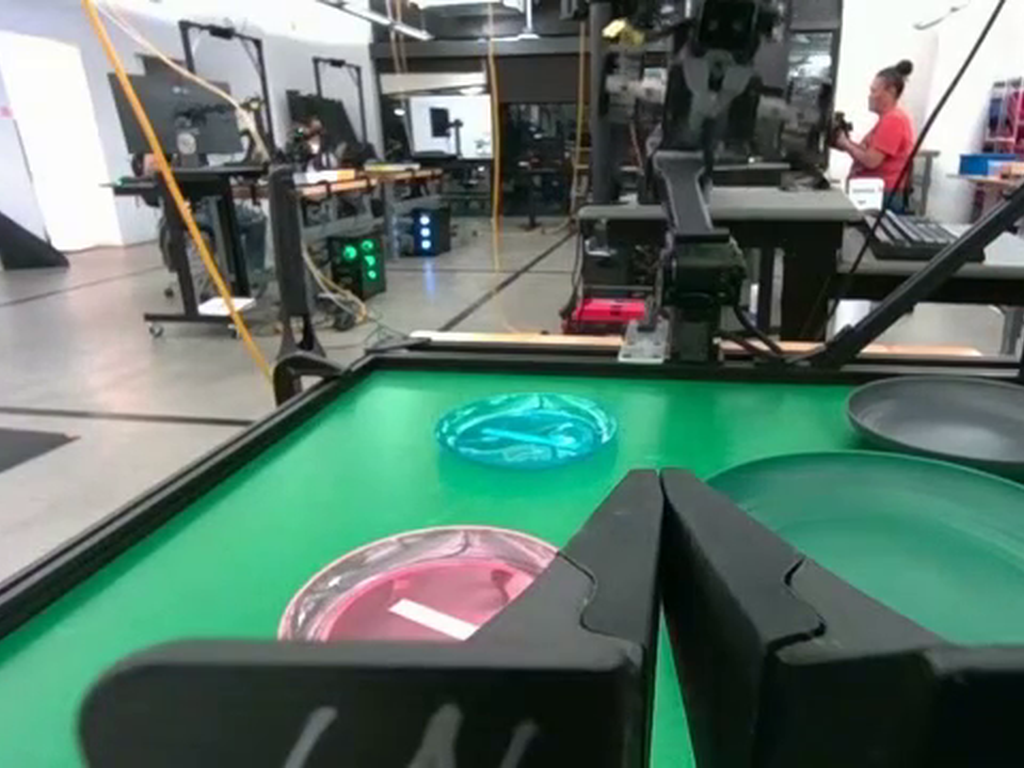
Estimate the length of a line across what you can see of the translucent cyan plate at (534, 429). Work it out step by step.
Physical size ≈ 16.3 cm
Edge pixels: (436, 430), (615, 430)
Apparent size = 615 - 436 = 179 px
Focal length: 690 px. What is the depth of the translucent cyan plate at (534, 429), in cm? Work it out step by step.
Depth = focal length × physical size / apparent size = 690 × 16.3 / 179 = 62.8 cm
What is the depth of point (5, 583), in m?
0.409
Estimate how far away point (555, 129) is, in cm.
509.4
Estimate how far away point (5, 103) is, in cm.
504.9
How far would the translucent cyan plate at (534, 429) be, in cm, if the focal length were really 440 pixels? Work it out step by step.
Depth = focal length × physical size / apparent size = 440 × 16.3 / 179 = 40.1 cm
